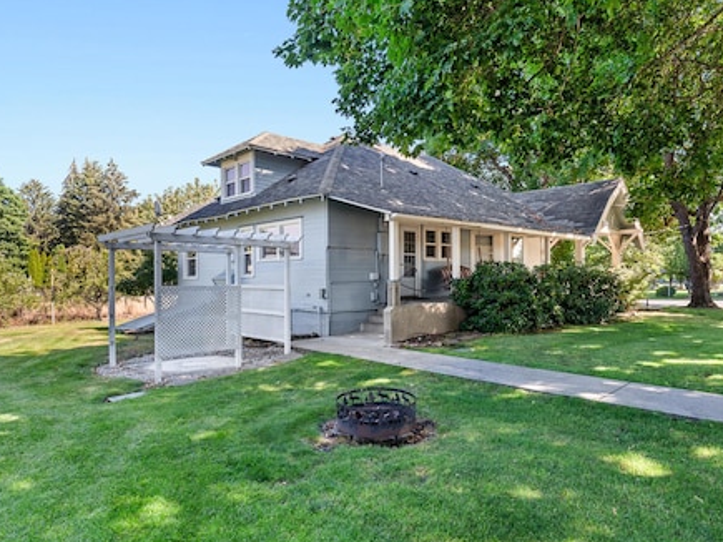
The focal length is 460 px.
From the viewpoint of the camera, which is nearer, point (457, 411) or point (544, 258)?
point (457, 411)

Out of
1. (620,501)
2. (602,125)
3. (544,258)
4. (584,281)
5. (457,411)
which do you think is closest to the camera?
(620,501)

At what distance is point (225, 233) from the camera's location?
8.66 meters

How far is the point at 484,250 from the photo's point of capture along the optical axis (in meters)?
16.4

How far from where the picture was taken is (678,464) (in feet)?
11.8

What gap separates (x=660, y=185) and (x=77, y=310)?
829 inches

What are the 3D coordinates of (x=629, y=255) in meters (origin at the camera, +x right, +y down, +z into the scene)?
(12.41, -0.72, 21.07)

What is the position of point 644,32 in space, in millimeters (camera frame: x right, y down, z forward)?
(3201, -2691, 5181)

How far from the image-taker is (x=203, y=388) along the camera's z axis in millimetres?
6915

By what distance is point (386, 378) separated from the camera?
22.9 feet

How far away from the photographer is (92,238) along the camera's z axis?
33.3 meters

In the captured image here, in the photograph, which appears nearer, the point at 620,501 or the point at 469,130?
the point at 620,501

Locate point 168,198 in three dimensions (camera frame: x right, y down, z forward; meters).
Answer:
(-13.99, -5.24, 34.49)

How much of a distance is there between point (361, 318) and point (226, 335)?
4.96 m

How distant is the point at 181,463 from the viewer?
3999 mm

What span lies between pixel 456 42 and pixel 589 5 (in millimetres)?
1296

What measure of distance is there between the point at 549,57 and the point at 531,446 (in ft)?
14.2

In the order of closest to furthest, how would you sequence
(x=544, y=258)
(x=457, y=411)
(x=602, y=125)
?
1. (x=457, y=411)
2. (x=602, y=125)
3. (x=544, y=258)

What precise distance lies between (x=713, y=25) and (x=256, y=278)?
40.3 ft

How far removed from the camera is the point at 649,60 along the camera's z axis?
215 inches

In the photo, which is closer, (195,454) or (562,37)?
(195,454)

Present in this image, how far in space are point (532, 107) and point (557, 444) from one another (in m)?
4.04

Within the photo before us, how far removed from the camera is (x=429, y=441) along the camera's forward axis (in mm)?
4347
